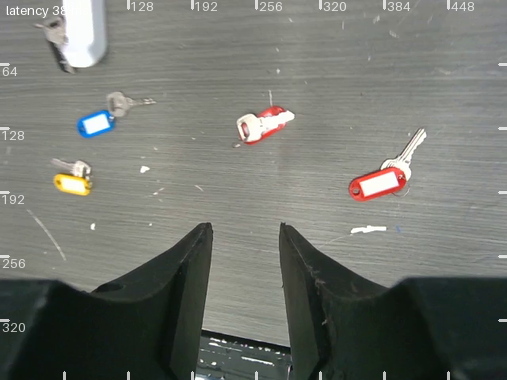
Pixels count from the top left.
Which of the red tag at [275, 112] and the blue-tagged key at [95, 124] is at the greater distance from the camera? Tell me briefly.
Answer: The blue-tagged key is more distant.
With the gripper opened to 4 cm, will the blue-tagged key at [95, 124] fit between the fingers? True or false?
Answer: True
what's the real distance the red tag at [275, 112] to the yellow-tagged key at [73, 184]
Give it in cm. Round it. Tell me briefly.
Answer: I get 24 cm.
